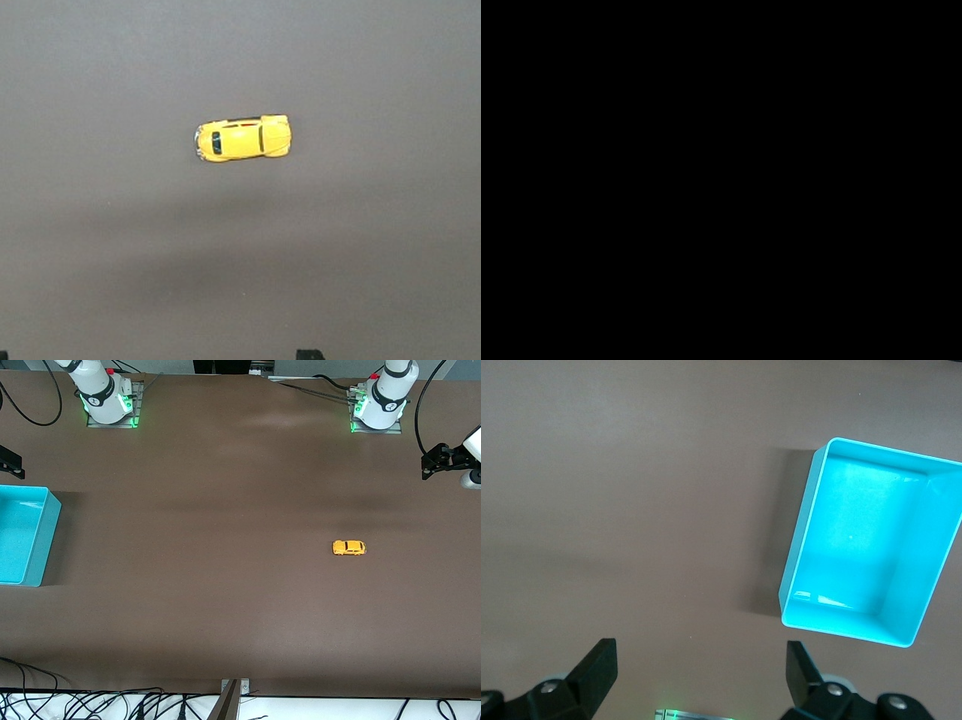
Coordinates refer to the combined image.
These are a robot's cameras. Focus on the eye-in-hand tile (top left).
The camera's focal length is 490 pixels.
Give an estimate of the distance between pixel (x=479, y=144) and the car at (x=244, y=138).

Around 28.5 centimetres.

Give an estimate of the distance between pixel (x=195, y=102) and pixel (x=253, y=45).

Around 9.3 centimetres.

Give an estimate of the distance between pixel (x=183, y=163) and pixel (x=138, y=270).

Around 14.4 centimetres.

Give an estimate of the distance between pixel (x=174, y=287) and pixel (x=125, y=212).

Around 11.3 centimetres.

What is the depth value of the car at (x=244, y=138)?

Around 54.9 centimetres.

